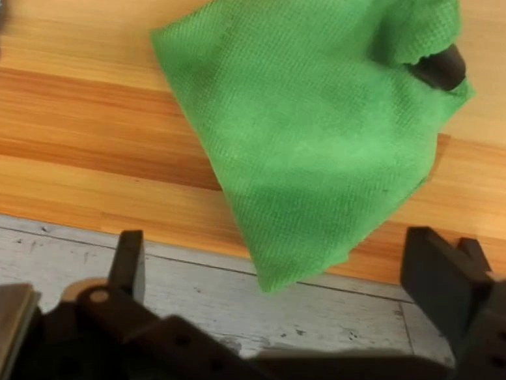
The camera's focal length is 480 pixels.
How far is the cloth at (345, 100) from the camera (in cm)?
22.2
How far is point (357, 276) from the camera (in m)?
0.316
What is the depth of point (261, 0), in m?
0.221
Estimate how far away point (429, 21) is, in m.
0.202
